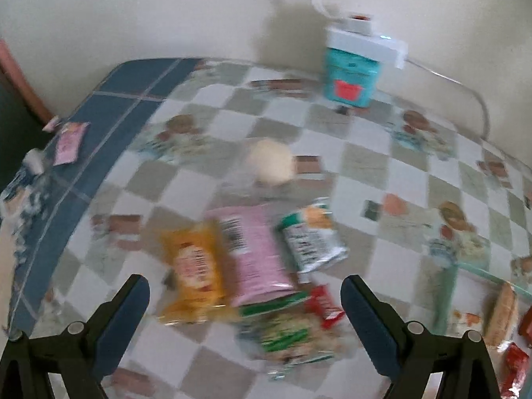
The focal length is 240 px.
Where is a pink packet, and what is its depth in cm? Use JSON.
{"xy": [263, 279], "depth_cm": 21.0}
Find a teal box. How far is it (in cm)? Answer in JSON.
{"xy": [353, 74], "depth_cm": 27.3}
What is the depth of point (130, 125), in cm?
37.4
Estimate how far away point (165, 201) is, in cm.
29.4
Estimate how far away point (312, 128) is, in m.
0.317
